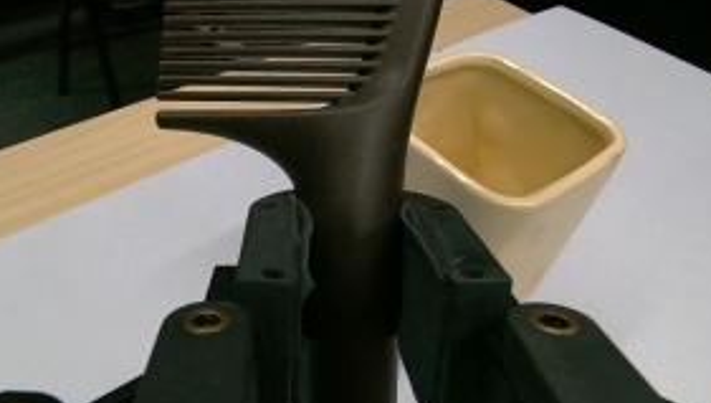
- Would you say the dark comb seen at (345, 125) lies more than 20 centimetres from where the camera is? (Y/N)
- N.
- From this vantage point, how far off is the surface at (580, 107)? No need to be exact.
- 23 centimetres.
- Which one is more in the foreground, the surface at (611, 153) or the surface at (352, 345)?
- The surface at (352, 345).
- Range to the surface at (522, 62)? No need to be exact.
- 49 centimetres.
